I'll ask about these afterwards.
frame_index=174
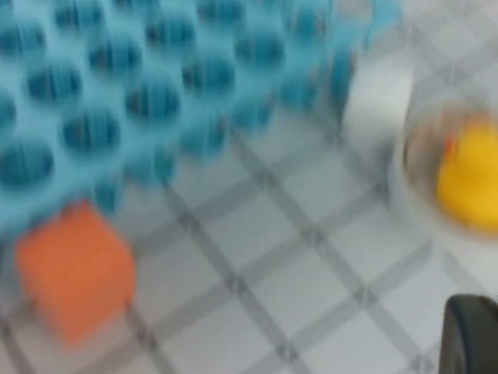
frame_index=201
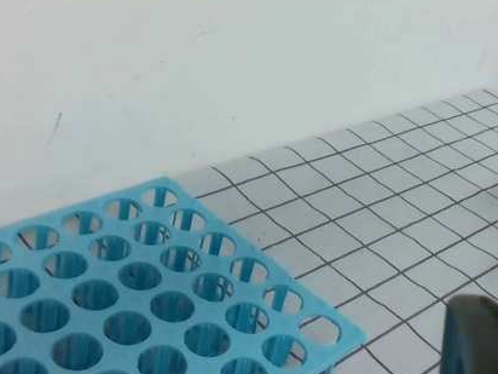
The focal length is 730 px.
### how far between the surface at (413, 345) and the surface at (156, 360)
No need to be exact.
0.20 m

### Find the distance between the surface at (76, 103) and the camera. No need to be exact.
0.54 m

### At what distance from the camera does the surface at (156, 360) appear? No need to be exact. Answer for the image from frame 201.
0.42 m

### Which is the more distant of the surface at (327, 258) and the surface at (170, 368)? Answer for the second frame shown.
the surface at (327, 258)

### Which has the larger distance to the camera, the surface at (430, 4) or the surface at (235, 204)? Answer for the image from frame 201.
the surface at (430, 4)

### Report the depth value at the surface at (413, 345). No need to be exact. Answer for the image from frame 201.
0.53 m

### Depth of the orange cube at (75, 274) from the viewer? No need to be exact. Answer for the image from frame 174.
0.31 m

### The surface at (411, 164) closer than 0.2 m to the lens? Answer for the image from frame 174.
nope

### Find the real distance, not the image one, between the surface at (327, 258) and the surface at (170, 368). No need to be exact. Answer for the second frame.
0.22 m

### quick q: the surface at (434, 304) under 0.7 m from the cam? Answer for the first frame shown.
yep

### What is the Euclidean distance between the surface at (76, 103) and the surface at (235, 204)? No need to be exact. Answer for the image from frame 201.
0.18 m

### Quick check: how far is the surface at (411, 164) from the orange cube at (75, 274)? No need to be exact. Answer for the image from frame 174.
0.18 m

